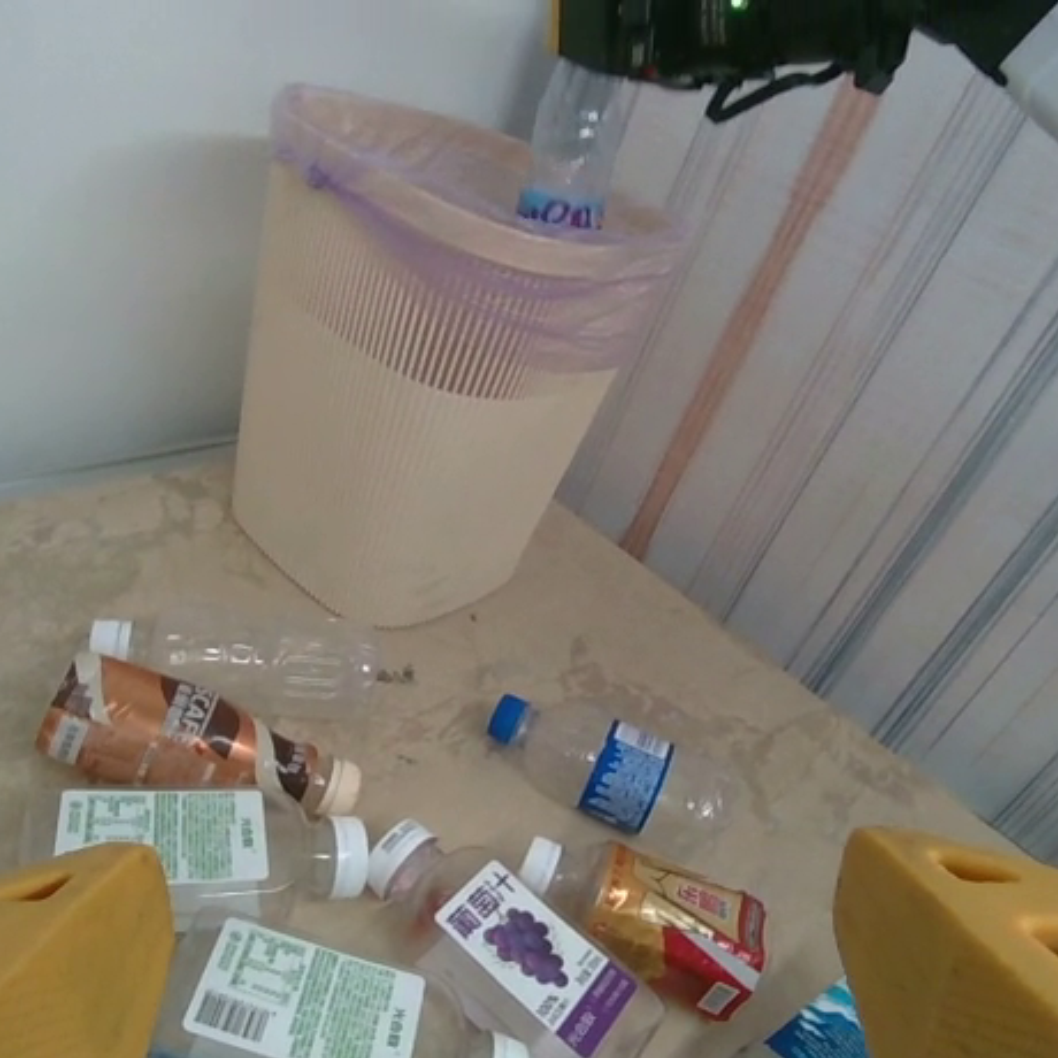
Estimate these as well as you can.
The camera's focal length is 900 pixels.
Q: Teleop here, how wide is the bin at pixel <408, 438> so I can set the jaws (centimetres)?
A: 23.8 centimeters
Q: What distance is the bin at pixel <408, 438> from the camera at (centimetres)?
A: 55.3 centimeters
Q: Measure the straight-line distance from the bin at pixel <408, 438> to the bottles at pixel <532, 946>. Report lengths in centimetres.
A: 29.5 centimeters
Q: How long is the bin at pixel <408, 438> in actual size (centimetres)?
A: 37.6 centimeters
